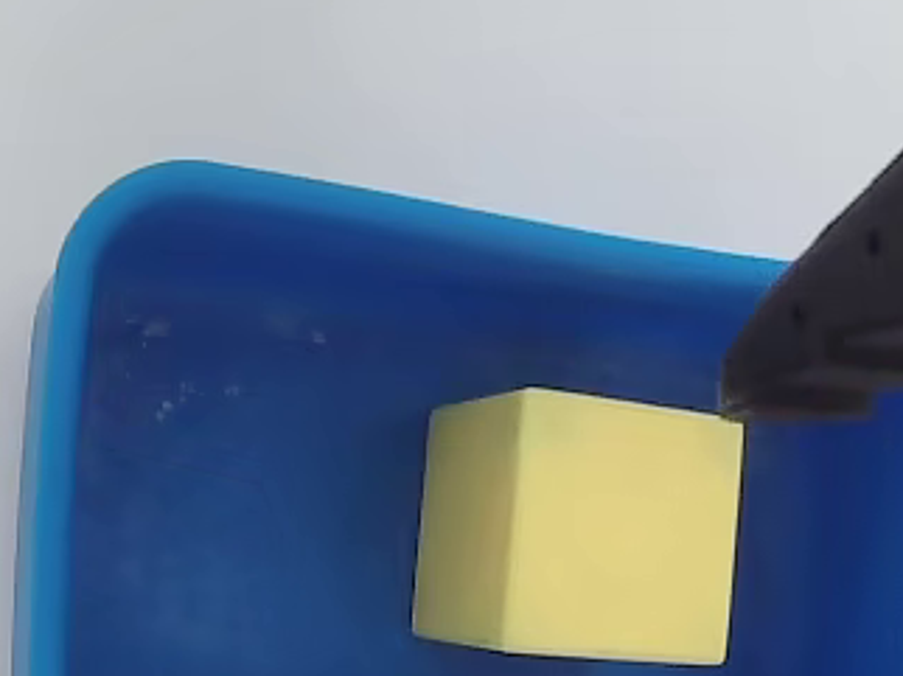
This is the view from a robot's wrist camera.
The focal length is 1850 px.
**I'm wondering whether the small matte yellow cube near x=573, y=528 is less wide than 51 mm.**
Yes.

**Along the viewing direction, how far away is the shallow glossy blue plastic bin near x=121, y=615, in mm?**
Approx. 244 mm.

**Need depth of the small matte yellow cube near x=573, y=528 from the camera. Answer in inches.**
Approx. 9.1 in.

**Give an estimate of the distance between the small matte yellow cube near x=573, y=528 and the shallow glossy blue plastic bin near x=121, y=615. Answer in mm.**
Approx. 62 mm.

